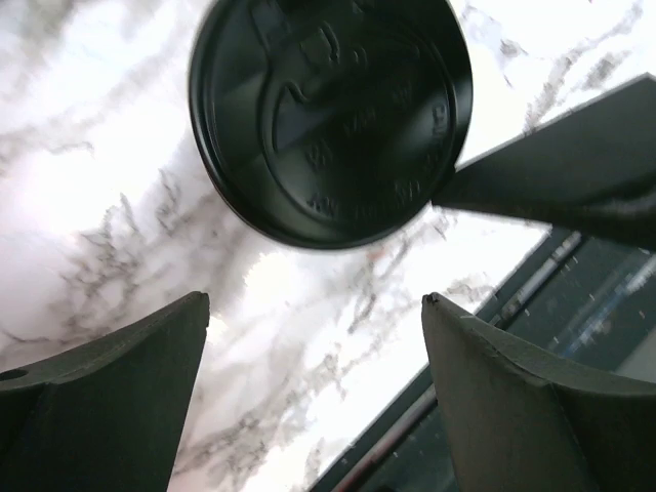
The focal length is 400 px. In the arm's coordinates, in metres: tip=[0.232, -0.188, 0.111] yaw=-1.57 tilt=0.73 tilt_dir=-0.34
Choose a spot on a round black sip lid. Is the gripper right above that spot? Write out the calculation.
Round black sip lid: pixel (331, 105)
Spot straight below the gripper: (273, 252)
Gap right in the picture ≈ 0.000 m
Gap up in the picture ≈ 0.065 m
Picture right, in the arm's axes = (cos(yaw), sin(yaw)) = (cos(-1.57), sin(-1.57)) = (0.001, -1.000)
Picture up, in the arm's axes = (-sin(yaw), cos(yaw)) = (1.000, 0.001)
Move = gap right × picture right + gap up × picture up = 0.000 × (0.001, -1.000) + 0.065 × (1.000, 0.001) = (0.065, 0.000) m
New position = tip + move = (0.232, -0.188) + (0.065, 0.000) = (0.297, -0.188) m
Length of the move = √(0.065² + 0.000²) = 0.065 m
Lined up (within 0.02 m)? 0.065 ≥ 0.02, so no
